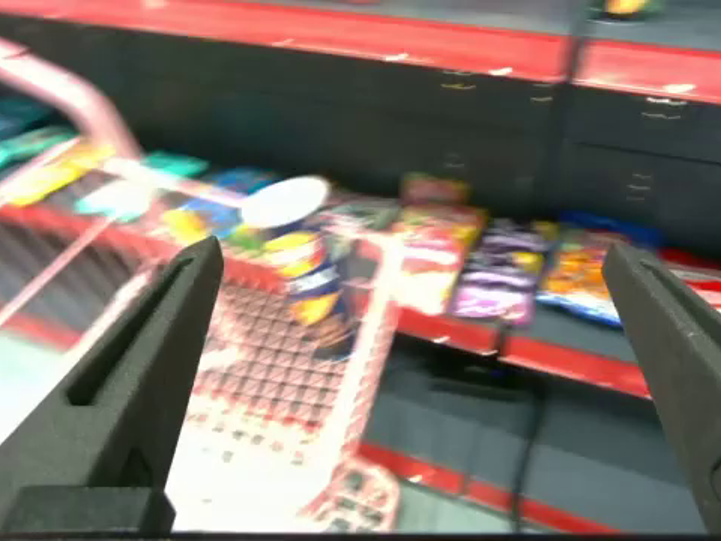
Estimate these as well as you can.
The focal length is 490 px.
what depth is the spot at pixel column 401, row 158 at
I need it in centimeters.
94.4

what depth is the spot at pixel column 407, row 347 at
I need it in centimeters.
114.4

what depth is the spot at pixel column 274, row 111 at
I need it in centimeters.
98.8

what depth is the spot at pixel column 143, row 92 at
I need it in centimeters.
108.2

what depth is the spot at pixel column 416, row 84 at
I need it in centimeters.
83.4

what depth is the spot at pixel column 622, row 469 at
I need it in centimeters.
95.7

